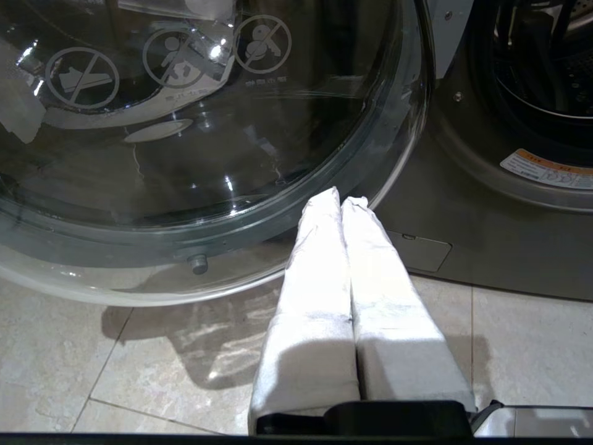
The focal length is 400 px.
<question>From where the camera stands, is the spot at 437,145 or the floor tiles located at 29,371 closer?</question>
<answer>It looks like the spot at 437,145 is nearer.</answer>
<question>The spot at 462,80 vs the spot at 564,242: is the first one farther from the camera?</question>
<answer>No</answer>
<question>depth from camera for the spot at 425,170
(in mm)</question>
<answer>617 mm from the camera.</answer>
